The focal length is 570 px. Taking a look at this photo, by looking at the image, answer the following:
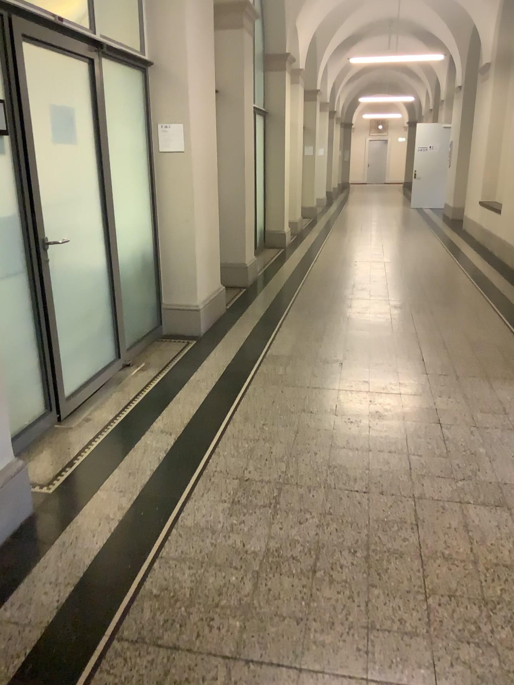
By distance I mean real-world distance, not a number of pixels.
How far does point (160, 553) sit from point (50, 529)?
19.7 inches

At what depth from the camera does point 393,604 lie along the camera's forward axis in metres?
1.98

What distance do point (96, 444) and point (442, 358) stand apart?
267cm

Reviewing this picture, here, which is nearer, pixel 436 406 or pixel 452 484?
pixel 452 484

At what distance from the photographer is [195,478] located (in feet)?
9.06

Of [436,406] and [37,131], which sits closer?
[37,131]

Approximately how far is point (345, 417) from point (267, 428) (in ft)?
1.59

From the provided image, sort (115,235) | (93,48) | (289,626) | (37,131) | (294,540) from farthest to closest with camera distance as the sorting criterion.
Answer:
(115,235) > (93,48) > (37,131) > (294,540) > (289,626)

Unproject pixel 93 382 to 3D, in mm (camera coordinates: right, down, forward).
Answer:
(-1077, 317, 3787)

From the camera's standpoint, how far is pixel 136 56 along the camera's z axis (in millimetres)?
4227

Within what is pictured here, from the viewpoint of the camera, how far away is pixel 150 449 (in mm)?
3045

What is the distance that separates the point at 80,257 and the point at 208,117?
179 centimetres

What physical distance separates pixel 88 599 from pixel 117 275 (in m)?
2.55

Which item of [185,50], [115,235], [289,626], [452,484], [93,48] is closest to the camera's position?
[289,626]

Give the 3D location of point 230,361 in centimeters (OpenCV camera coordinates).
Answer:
(-20, 20, 434)

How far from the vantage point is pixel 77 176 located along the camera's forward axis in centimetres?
347

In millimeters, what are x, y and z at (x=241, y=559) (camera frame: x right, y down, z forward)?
(-58, 866, 2203)

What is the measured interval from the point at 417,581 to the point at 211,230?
11.7 ft

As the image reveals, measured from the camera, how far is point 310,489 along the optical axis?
2.67m

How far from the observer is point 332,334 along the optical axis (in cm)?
493

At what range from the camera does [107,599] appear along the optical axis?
201cm

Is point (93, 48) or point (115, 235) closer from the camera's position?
point (93, 48)

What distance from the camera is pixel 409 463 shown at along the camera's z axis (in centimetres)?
288
